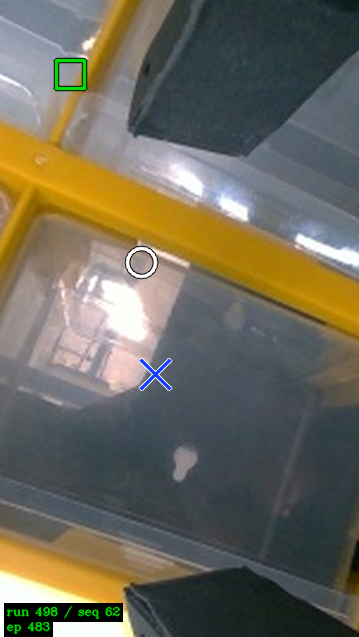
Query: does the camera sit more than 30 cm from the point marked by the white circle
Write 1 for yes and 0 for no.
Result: 0
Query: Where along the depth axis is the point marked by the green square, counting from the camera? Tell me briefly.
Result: Somewhere near 15.4 cm.
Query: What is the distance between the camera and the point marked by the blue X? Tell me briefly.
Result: Looks like 13.6 cm.
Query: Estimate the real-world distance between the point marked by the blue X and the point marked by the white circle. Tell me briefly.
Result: About 3.1 cm apart.
